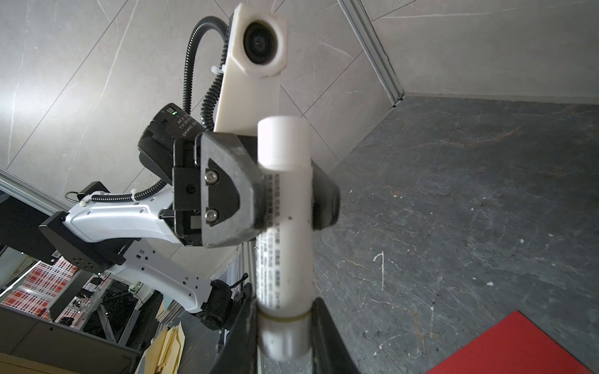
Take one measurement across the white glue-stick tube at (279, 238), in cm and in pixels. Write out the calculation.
Physical size ≈ 2.2 cm
Edge pixels: (256, 239), (311, 238)
Size in pixels = sqrt((311 - 256)^2 + (239 - 238)^2) = 55 px
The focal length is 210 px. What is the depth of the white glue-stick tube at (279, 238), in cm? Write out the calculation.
Distance from the camera = focal length * physical size / size in pixels = 210 * 2.2 / 55 = 8.4 cm
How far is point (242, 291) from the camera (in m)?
0.631
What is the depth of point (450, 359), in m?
0.260
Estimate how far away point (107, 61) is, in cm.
56.4
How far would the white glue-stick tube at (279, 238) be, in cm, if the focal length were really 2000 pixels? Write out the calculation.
Distance from the camera = focal length * physical size / size in pixels = 2000 * 2.2 / 55 = 80.0 cm
